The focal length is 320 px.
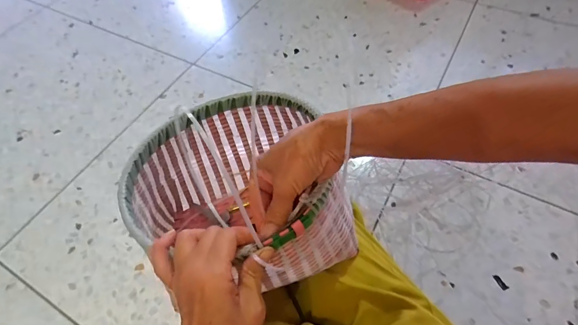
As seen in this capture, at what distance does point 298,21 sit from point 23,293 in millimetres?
1343

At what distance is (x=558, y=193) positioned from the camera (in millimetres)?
913

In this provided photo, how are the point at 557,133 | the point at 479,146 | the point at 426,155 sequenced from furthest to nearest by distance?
the point at 426,155
the point at 479,146
the point at 557,133

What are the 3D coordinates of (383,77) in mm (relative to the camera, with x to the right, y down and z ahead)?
(358, -322, 1227)

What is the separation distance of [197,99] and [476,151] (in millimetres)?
1090

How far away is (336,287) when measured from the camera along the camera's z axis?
0.420 meters

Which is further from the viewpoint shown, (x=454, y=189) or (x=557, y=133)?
(x=454, y=189)

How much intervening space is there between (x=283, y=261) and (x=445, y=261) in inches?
26.28

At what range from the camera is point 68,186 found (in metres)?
0.994

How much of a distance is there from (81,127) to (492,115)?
4.113 feet

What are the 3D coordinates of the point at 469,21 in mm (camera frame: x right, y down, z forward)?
(796, -619, 1422)

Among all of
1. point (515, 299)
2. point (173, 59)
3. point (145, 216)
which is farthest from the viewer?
point (173, 59)

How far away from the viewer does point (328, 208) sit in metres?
0.352

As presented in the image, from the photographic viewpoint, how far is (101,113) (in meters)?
1.164

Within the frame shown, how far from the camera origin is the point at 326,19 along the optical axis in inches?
56.27

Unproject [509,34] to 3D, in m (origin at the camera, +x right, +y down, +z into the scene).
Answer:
(0.918, -0.531, 1.343)

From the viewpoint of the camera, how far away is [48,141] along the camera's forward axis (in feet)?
3.622

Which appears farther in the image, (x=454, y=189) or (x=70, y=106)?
(x=70, y=106)

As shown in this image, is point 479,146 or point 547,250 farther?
point 547,250

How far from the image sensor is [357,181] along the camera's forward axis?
927mm

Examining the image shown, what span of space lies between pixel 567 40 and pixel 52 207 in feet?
6.377

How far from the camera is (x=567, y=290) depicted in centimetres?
78.9

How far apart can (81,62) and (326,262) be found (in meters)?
1.411
